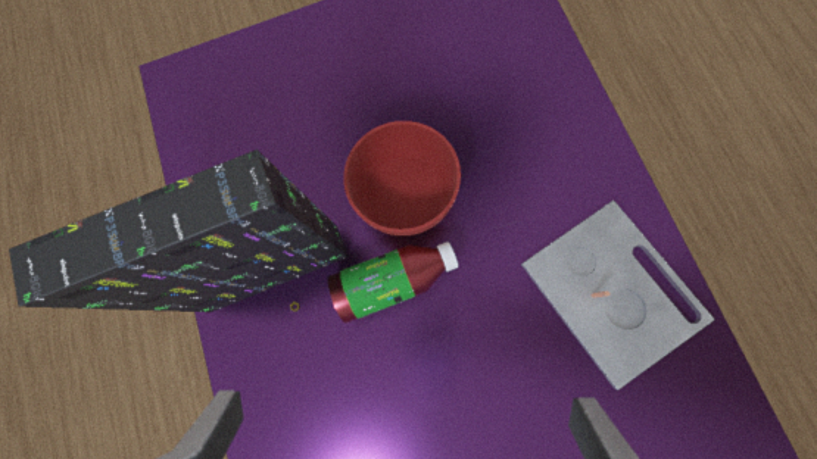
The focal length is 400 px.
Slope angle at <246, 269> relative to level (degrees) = 90
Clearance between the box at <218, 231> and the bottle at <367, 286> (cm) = 2
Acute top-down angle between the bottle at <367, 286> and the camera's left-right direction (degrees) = 21
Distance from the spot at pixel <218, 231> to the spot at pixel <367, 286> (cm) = 18
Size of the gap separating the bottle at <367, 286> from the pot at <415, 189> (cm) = 1
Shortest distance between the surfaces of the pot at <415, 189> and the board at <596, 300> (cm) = 10
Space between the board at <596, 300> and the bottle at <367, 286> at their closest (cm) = 8
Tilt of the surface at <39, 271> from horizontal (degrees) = 0
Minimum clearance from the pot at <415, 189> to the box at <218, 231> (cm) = 3
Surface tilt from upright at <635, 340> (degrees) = 90
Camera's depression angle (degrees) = 77
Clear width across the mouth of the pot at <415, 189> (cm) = 12
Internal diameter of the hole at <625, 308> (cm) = 4
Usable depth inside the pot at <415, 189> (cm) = 6
